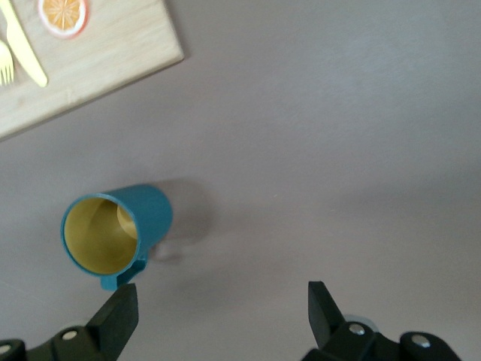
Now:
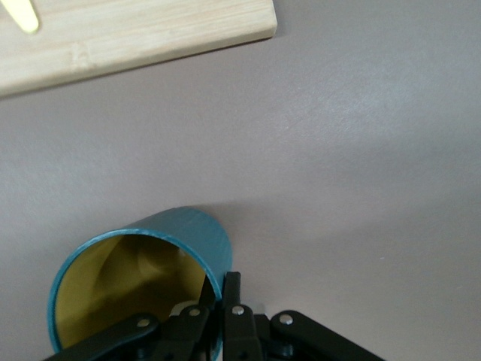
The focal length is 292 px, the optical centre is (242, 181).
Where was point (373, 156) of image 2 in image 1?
[261, 126]
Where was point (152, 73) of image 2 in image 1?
[115, 95]
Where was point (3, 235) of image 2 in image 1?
[50, 205]
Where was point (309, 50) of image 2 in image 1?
[208, 62]
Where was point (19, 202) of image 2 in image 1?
[55, 185]
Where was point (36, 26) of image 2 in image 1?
[46, 82]
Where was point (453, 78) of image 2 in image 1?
[310, 64]
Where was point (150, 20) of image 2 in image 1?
[106, 65]
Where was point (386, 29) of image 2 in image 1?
[258, 38]
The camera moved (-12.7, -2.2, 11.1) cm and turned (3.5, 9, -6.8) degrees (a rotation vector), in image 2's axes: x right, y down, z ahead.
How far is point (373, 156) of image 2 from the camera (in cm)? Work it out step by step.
In image 1: (261, 126)
Lens distortion: small
With the camera's turn undone = (261, 126) rotated by (-3.5, -9, 6.8) degrees = (220, 144)
Shift in x = 220 - 373 = -153 px
Pixels from centre = 220 - 242 = -22 px
Depth = (focal length * move right - pixels from centre * move ahead) / shift = (292 * (-12.7) - (-22) * 11.1) / (-153) = (-3708.4 - (-244.2)) / (-153) = -3464.2 / (-153) = 22.6 cm
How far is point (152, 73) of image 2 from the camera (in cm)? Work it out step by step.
In image 1: (115, 95)
Lens distortion: small
With the camera's turn undone = (115, 95) rotated by (-3.5, -9, 6.8) degrees = (70, 90)
Shift in x = 70 - 152 = -82 px
Pixels from centre = 70 - 242 = -172 px
Depth = (focal length * move right - pixels from centre * move ahead) / shift = (292 * (-12.7) - (-172) * 11.1) / (-82) = (-3708.4 - (-1909.2)) / (-82) = -1799.2 / (-82) = 21.9 cm
